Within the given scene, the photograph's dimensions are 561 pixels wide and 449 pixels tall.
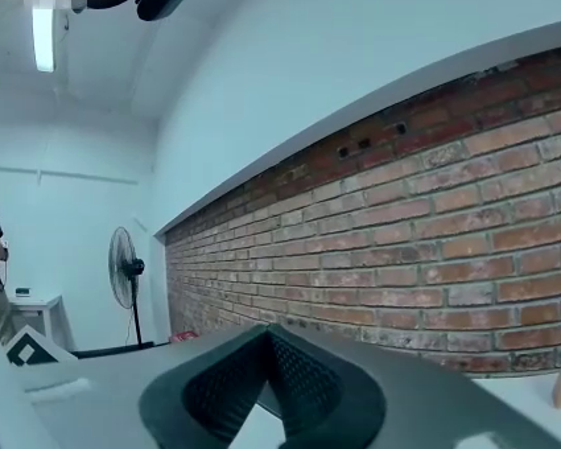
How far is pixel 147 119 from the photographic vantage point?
245.1 cm

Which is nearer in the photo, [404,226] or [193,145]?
[404,226]

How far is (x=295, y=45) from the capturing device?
0.655 meters

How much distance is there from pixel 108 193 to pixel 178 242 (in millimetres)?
1278

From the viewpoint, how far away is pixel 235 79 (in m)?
0.964

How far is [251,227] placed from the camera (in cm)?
101.7

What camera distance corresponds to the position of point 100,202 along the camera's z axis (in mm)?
1946

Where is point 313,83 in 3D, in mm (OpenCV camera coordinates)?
(116, -473, 591)

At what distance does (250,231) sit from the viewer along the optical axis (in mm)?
1026

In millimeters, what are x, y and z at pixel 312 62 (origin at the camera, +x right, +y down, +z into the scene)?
(120, -574, 595)

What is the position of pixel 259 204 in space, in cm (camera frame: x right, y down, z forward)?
(-10.5, -10.2, 98.4)

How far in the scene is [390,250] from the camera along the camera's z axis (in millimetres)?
543

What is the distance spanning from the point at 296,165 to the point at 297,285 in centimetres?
49.3

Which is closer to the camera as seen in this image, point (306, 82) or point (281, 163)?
point (306, 82)

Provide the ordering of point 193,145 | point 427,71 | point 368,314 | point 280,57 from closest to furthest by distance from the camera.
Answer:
point 427,71 → point 368,314 → point 280,57 → point 193,145

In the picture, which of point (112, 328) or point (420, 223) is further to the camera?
point (112, 328)

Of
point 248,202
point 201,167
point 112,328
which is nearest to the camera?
point 248,202

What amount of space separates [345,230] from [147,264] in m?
2.516

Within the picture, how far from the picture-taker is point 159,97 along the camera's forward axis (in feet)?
6.968

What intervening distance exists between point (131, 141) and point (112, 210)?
1027mm

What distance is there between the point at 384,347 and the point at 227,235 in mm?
981

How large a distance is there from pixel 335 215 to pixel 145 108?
307.0cm

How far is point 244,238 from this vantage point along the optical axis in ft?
3.462
